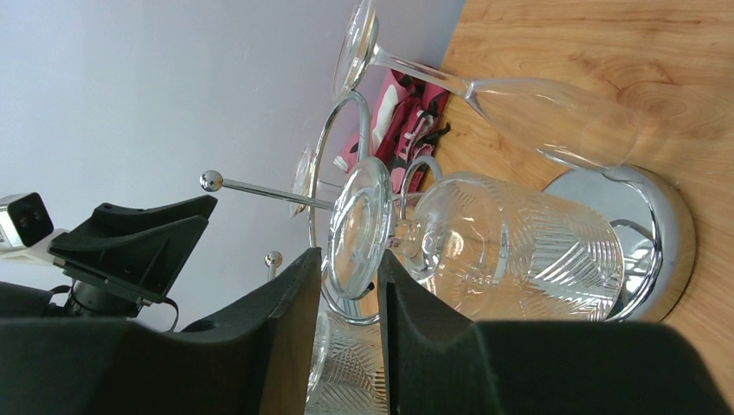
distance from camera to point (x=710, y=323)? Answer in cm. 22.6
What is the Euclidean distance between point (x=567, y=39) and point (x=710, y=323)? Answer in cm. 30.3
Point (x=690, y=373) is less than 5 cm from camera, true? Yes
